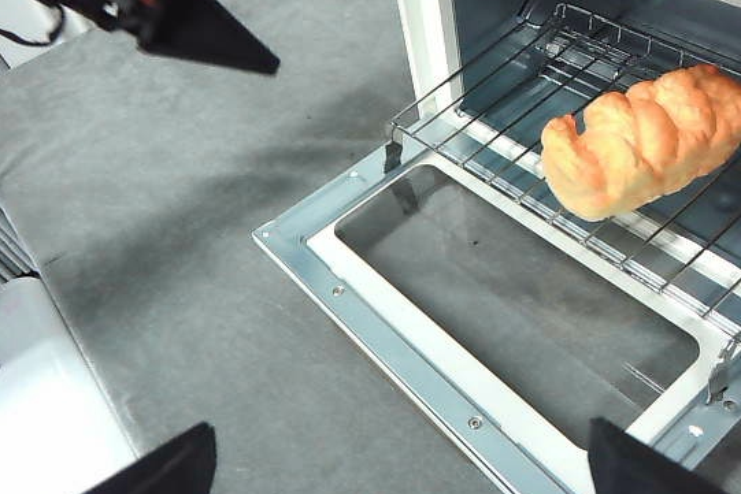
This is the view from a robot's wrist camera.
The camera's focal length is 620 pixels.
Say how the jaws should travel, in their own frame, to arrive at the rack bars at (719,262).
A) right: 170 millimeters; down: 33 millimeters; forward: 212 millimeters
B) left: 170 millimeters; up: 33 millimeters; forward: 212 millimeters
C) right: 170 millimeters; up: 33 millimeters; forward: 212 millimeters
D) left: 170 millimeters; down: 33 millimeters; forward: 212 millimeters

A)

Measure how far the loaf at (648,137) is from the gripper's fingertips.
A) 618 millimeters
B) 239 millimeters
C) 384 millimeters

B)

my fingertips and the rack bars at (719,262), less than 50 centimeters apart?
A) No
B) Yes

B)

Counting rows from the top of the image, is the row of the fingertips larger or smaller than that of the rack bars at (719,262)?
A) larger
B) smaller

A)

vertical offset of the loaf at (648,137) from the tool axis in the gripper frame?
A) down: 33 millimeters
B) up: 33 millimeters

B)

